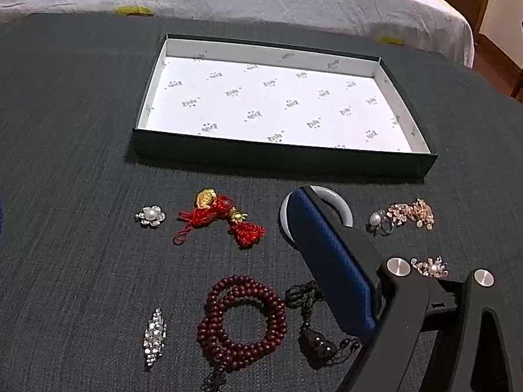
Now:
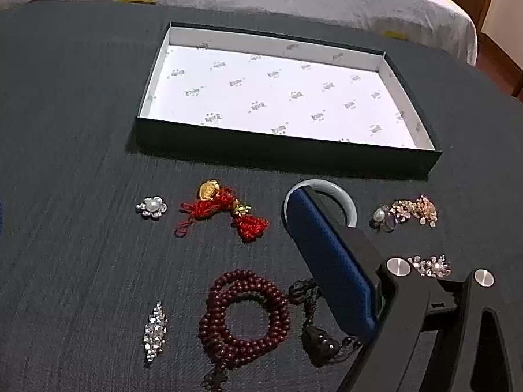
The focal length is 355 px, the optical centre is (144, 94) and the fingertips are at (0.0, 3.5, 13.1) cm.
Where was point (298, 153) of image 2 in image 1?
[294, 160]
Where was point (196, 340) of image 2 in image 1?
[195, 344]
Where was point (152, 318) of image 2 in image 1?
[151, 323]
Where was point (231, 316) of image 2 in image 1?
[229, 320]
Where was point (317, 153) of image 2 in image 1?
[313, 160]
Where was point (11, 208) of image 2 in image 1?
[13, 218]
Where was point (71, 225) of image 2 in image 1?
[71, 234]
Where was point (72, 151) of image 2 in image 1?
[71, 162]
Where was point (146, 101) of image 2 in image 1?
[144, 112]
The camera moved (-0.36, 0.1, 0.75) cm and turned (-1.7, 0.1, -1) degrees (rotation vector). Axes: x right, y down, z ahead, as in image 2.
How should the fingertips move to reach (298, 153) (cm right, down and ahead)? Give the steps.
Same point in image 1: (294, 160)
Lens distortion: too large to triangulate
Estimated depth ≈ 30.6 cm
Right of the camera ≈ 14.3 cm
Down from the camera ≈ 5.5 cm
From the fingertips = (right, down, depth) − fingertips = (14.3, 5.5, 30.6) − (0.0, 3.5, 13.1) = (14.3, 2.0, 17.5) cm
Would closing now pinch that exact spot? no
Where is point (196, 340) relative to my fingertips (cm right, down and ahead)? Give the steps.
Same point in image 1: (195, 344)
Lens distortion: too large to triangulate
Estimated depth ≈ 19.2 cm
Right of the camera ≈ 3.4 cm
Down from the camera ≈ 16.3 cm
From the fingertips = (right, down, depth) − fingertips = (3.4, 16.3, 19.2) − (0.0, 3.5, 13.1) = (3.4, 12.8, 6.1) cm
Would closing now pinch that exact spot? no
